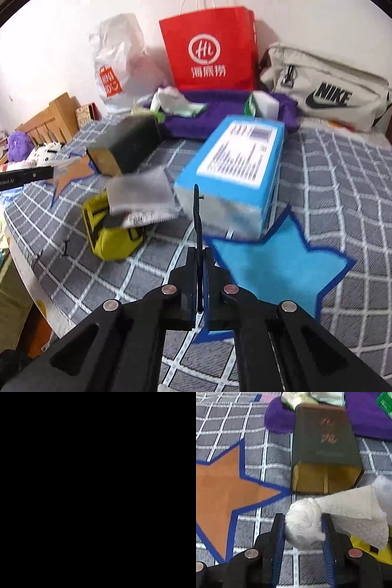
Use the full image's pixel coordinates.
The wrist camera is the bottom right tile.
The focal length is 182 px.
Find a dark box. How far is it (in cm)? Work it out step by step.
Pixel: (324, 451)
Opposite edges: (291, 447), (358, 447)
Size in pixels = 358 - 291 = 67 px
Physical size ≈ 7.9 cm
Distance = focal length × physical size / size in pixels = 182 × 7.9 / 67 = 21.5 cm
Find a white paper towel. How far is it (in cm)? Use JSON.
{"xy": [340, 514], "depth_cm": 12.4}
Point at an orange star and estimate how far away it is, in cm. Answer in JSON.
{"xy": [211, 492], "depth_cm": 21.6}
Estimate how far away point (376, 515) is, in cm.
12.8
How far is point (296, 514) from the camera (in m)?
0.113
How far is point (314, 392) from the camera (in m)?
0.331
